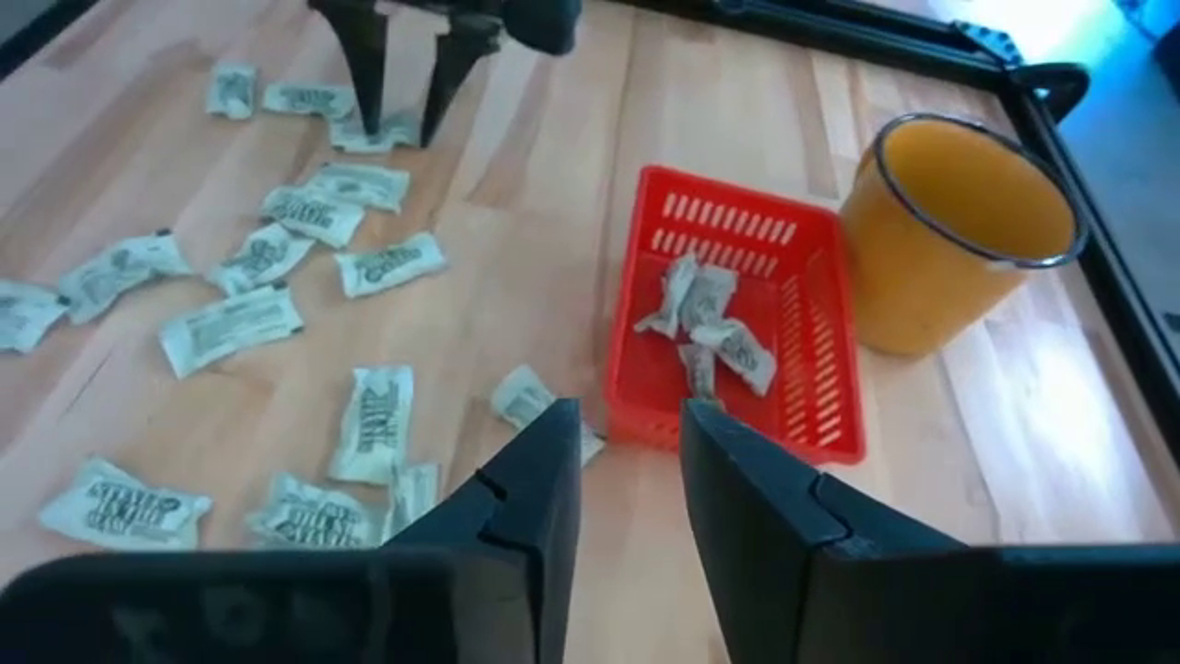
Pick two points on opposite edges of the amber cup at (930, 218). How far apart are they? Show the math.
True span ≈ 10.5 cm
Edge pixels: (877, 137), (990, 308)
Span in the image = √((990 - 877)² + (308 - 137)²) = 205 px
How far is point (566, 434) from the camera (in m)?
0.09
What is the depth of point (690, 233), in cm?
34.9
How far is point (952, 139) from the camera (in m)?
0.34
